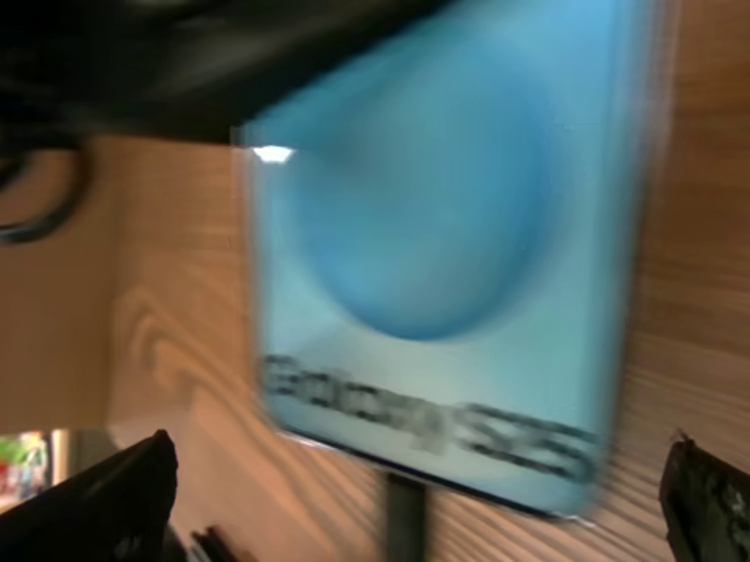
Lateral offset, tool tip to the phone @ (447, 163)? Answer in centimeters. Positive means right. +0.4
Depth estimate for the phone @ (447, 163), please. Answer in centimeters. 7.6
